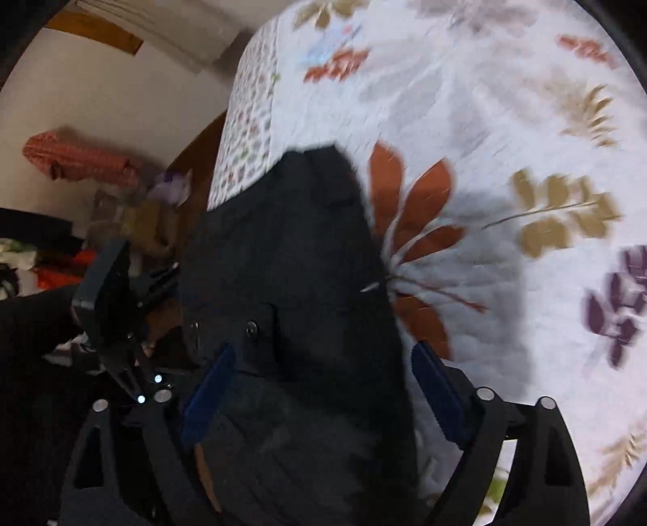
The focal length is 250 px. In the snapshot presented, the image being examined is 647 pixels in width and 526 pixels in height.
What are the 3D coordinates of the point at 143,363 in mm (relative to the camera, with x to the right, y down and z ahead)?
(-186, 91, 195)

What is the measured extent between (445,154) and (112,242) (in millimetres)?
305

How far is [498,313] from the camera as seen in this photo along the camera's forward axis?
0.359 ft

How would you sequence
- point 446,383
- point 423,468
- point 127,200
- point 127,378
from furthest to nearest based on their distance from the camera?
point 127,200, point 127,378, point 423,468, point 446,383

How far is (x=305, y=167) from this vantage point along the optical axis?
0.584 ft

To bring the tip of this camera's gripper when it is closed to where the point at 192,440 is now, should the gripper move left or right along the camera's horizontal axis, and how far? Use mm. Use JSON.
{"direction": "left", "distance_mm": 47}

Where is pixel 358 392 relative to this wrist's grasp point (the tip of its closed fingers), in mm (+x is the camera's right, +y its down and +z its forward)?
(21, 36, 10)

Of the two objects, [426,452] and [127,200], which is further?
[127,200]

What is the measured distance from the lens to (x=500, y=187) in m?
0.113

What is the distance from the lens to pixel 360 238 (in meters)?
0.155

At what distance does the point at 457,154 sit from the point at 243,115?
0.258m

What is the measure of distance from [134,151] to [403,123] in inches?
68.72

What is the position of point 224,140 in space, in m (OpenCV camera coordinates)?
(-0.133, -0.180, 0.278)

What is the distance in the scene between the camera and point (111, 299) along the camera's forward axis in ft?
0.582

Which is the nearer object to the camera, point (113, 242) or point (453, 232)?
point (453, 232)

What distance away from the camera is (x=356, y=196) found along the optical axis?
16.0 cm

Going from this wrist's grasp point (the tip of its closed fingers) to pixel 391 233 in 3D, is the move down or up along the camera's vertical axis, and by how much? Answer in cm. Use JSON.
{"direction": "up", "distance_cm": 6.2}

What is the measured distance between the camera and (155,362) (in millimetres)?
205

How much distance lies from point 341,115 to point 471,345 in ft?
0.628

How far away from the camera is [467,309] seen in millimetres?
119

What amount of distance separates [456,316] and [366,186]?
10.1 centimetres

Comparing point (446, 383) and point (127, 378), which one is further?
point (127, 378)

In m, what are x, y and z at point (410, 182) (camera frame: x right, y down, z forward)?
(0.055, -0.058, 0.142)

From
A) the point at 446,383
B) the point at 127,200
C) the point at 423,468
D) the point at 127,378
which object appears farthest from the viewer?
the point at 127,200

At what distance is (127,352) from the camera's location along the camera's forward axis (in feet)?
0.637

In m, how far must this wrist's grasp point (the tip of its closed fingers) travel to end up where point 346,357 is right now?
0.023

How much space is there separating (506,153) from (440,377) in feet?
0.453
